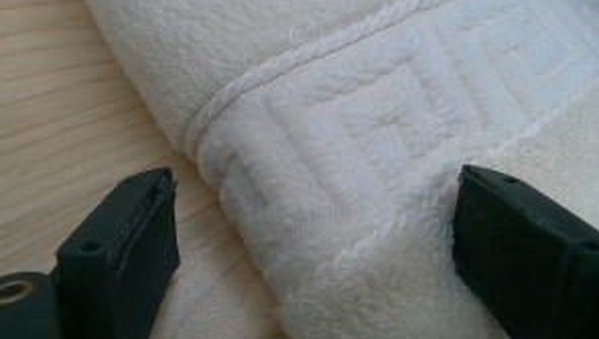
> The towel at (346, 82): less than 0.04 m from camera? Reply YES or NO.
NO.
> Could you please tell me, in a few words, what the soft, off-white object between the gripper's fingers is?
A towel
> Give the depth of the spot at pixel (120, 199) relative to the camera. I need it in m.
0.078 m.
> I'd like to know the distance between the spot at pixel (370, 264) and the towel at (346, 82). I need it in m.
0.036 m.
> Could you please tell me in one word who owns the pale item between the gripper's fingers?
Unknown
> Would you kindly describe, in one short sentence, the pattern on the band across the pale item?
The band has a raised, angular pattern resembling a Greek key.
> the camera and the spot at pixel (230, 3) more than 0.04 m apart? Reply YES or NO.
YES.
